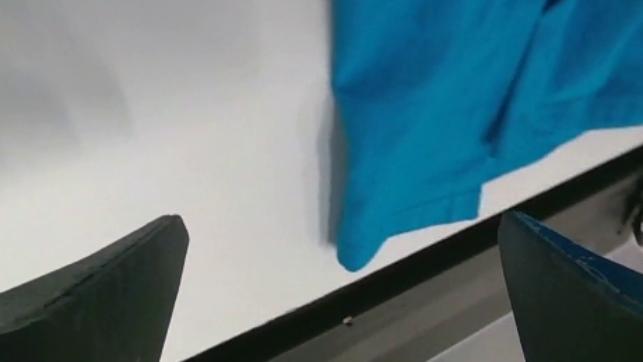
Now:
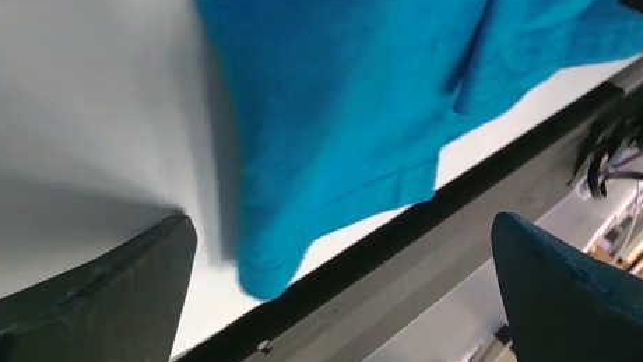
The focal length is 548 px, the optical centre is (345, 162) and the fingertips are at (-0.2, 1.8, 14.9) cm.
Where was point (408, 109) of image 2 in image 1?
[456, 152]
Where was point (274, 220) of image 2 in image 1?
[363, 211]
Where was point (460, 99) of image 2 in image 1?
[495, 148]
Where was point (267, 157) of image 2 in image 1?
[361, 171]
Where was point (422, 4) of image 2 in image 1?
[462, 87]
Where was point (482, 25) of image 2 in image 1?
[508, 99]
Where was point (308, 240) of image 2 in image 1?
[384, 235]
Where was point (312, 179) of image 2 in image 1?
[389, 190]
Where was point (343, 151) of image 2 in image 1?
[411, 175]
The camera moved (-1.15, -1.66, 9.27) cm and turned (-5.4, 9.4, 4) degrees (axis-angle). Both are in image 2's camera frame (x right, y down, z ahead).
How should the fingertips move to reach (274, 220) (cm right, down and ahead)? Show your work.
Same point in image 1: (363, 211)
Lens distortion: small
Without the rotation = (363, 211) rotated by (5.4, -9.4, -4) degrees = (274, 161)
Disparity in y = 161 - 220 = -59 px
Pixels from centre = 161 - 162 = -1 px
Depth = (focal length × move down - pixels from centre × move ahead) / disparity = (548 × (-1.66) - (-1) × 9.27) / (-59) = (-909.68 - (-9.27)) / (-59) = -900.41 / (-59) = 15.3 cm
Right of the camera = (x - centre x) × depth / focal length = (274 - 345) × 15.3 / 548 = -2.0 cm
Down from the camera = (y - centre y) × depth / focal length = (220 - 162) × 15.3 / 548 = 1.6 cm
Offset = (right, down, depth) - fingertips = (-2.0, 1.6, 15.3) - (-0.2, 1.8, 14.9) = (-1.8, -0.2, 0.4) cm
Between the fingers? yes
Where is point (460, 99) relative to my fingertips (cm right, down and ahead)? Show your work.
Same point in image 1: (495, 148)
Lens distortion: small
Without the rotation = (495, 148) rotated by (5.4, -9.4, -4) degrees = (399, 90)
Disparity in x = 399 - 460 = -61 px
Pixels from centre = 399 - 345 = 54 px
Depth = (focal length × move right - pixels from centre × move ahead) / disparity = (548 × (-1.15) - 54 × 9.27) / (-61) = (-630.2 - 500.58) / (-61) = -1130.78 / (-61) = 18.5 cm
Right of the camera = (x - centre x) × depth / focal length = (460 - 345) × 18.5 / 548 = 3.9 cm
Down from the camera = (y - centre y) × depth / focal length = (99 - 162) × 18.5 / 548 = -2.1 cm
Offset = (right, down, depth) - fingertips = (3.9, -2.1, 18.5) - (-0.2, 1.8, 14.9) = (4.1, -3.9, 3.6) cm
Between the fingers? no
